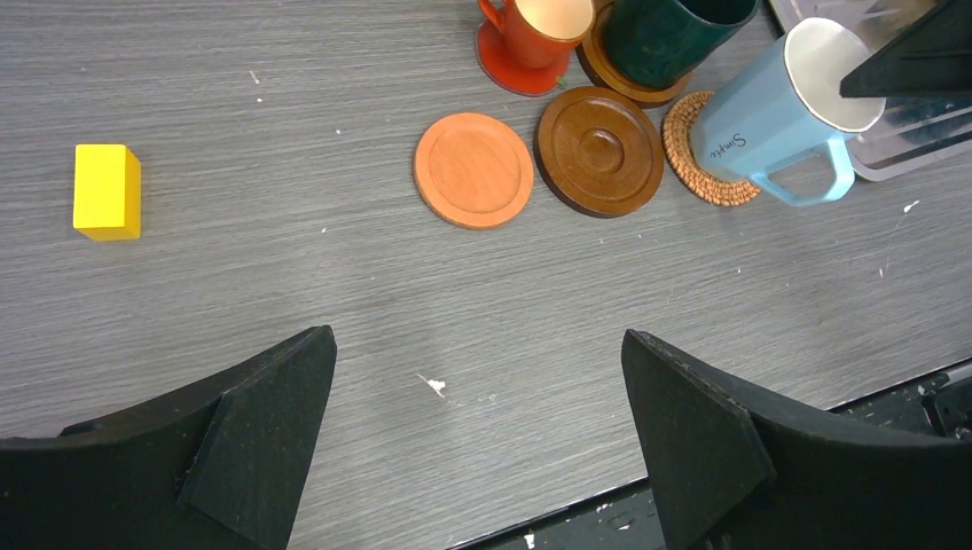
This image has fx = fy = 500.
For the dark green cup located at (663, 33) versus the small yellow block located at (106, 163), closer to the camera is the small yellow block.
